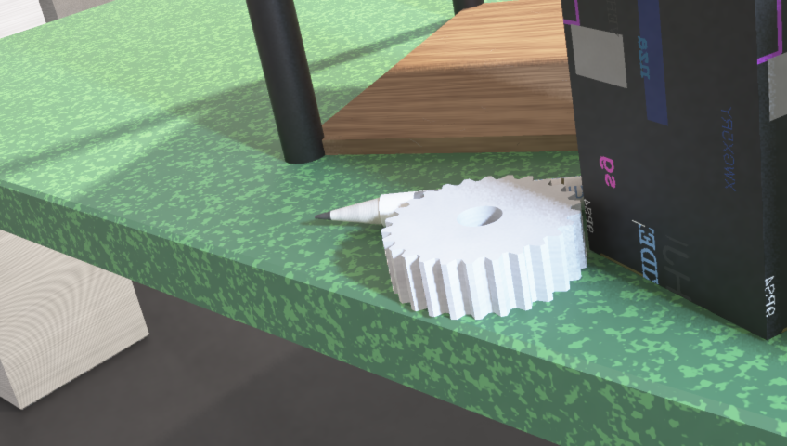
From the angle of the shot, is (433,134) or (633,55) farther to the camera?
(433,134)

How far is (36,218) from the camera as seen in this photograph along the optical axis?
1.450 ft

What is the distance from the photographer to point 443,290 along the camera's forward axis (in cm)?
27.1

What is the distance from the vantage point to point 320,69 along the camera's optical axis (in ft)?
1.732

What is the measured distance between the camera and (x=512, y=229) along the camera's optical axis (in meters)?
0.274

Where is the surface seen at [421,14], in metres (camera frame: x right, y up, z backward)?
(0.017, 0.124, -0.598)

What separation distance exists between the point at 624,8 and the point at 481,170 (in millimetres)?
129

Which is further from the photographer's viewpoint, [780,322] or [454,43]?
[454,43]

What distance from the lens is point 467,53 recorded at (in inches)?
18.87

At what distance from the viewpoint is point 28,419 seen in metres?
1.429

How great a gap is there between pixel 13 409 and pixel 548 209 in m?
1.351

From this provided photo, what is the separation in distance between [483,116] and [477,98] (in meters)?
0.024

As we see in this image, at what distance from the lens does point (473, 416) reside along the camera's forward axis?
4.073 feet

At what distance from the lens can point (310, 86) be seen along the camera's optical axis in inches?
15.57

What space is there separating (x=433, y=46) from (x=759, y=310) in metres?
0.297

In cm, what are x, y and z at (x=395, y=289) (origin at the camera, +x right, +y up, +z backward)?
(0.1, -1.9, -28.9)

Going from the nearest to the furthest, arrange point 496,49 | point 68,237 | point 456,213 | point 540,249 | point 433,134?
point 540,249 < point 456,213 < point 433,134 < point 68,237 < point 496,49

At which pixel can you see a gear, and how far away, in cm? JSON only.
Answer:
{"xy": [489, 255], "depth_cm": 26.3}
